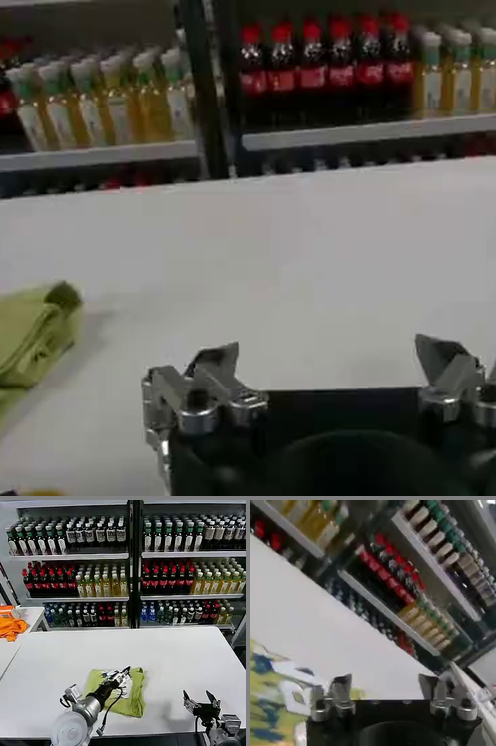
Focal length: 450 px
Q1. dist the spot at <344, 41> to the spot at <3, 445>? In mm, please.
A1. 1050 millimetres

Q2. Compute the depth of the spot at <437, 46> in camera coordinates. In mm, please.
A2. 1018 millimetres

Q3. Figure out whether the spot at <39, 91> or the spot at <384, 180> is nearer the camera.
A3. the spot at <384, 180>

Q4. Depth to the spot at <344, 41>, please. In mm, please.
A4. 1056 millimetres

